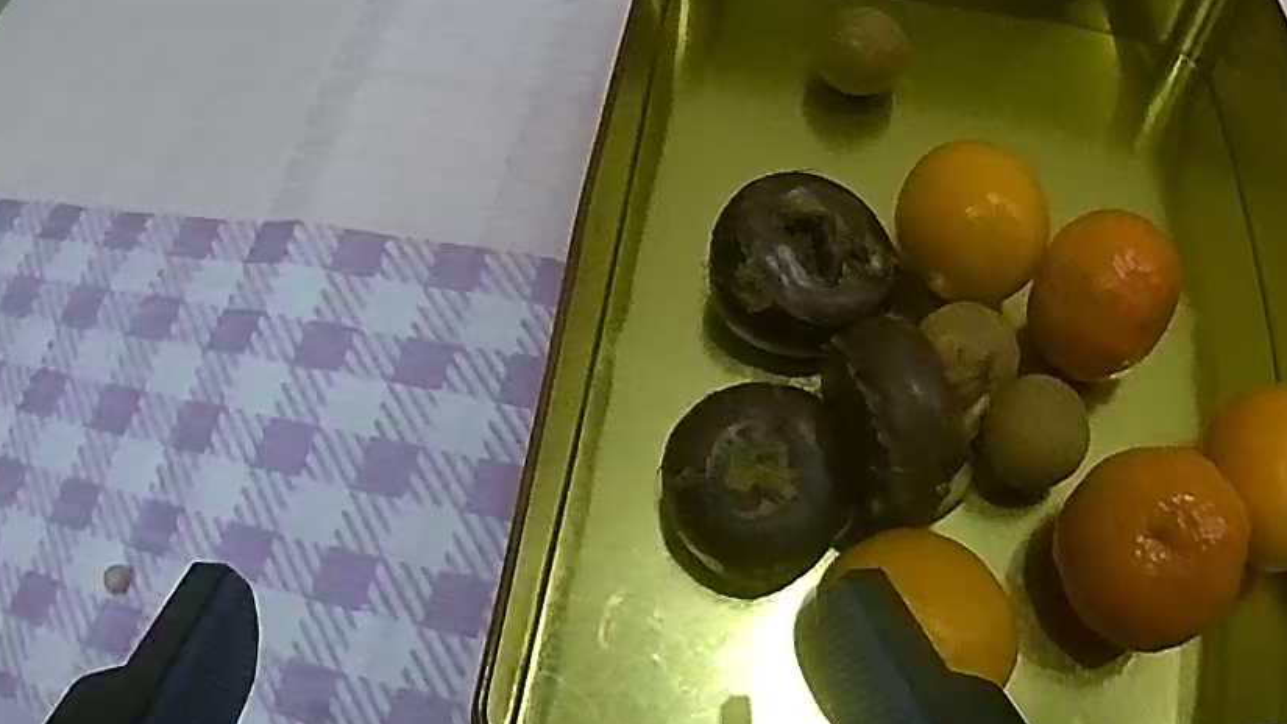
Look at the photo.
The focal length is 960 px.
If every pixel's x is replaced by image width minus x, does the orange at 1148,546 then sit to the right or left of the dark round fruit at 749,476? left
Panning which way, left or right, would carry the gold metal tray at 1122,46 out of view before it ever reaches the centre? left
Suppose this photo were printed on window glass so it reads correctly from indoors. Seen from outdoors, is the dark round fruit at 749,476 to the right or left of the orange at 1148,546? right
